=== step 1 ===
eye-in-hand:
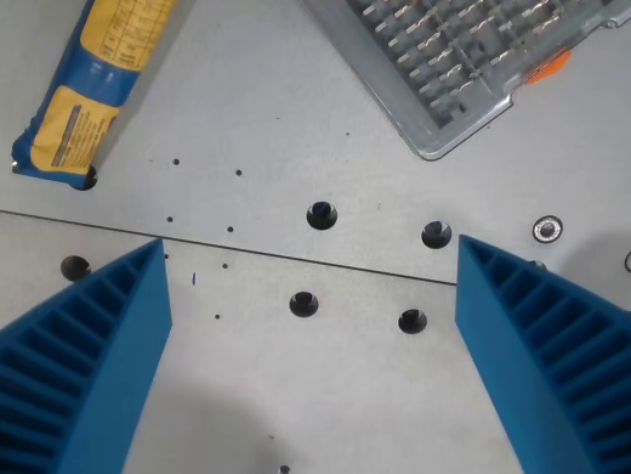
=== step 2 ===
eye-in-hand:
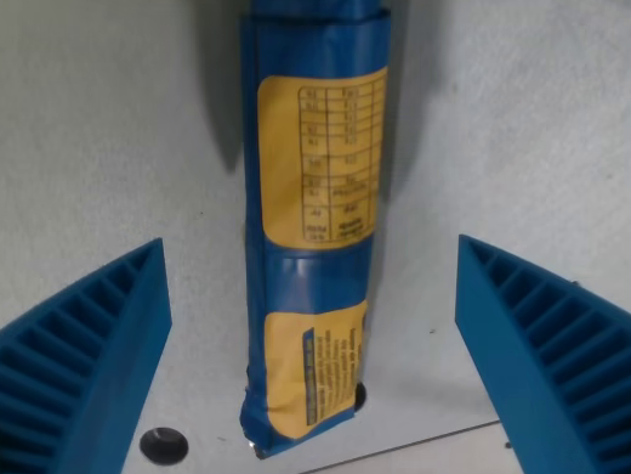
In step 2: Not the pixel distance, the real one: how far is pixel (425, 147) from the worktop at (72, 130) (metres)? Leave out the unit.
0.107
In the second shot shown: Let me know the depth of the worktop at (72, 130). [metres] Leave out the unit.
0.223
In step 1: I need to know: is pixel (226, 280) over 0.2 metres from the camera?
yes
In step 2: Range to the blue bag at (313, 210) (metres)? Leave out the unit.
0.202
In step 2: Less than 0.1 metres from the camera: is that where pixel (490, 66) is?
no
